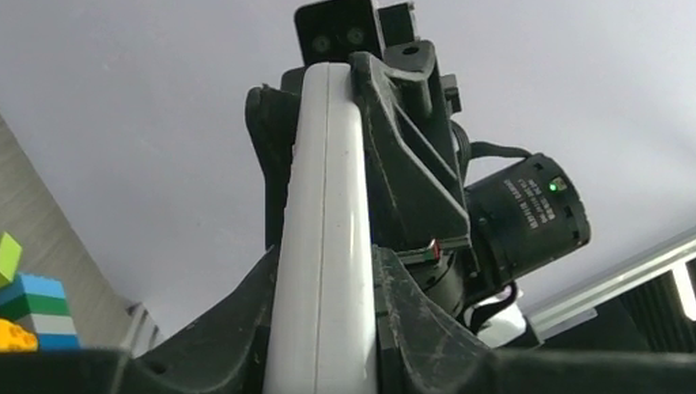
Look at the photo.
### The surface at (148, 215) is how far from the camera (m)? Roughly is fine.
~0.78 m

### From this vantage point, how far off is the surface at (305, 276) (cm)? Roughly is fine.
~10 cm

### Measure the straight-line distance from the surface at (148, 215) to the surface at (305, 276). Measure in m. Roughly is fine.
~0.74 m

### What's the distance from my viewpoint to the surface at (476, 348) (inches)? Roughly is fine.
~3 in

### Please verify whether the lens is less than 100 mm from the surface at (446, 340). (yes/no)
yes

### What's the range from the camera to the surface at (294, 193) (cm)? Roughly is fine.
~12 cm

